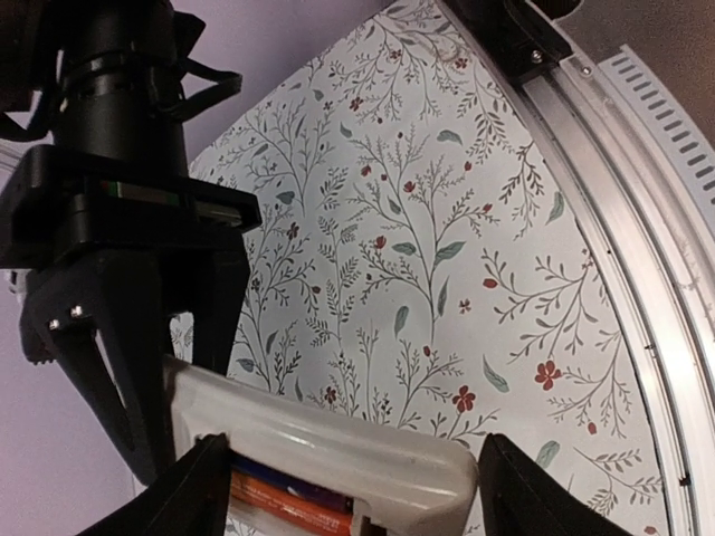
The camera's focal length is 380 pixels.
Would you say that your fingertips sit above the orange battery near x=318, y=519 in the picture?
yes
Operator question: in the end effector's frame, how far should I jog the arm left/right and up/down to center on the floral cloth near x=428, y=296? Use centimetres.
right 5.7 centimetres, down 6.2 centimetres
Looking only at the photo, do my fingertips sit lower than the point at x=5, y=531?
no
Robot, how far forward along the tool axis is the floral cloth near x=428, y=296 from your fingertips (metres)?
0.196 metres
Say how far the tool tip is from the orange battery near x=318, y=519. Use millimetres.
20 millimetres
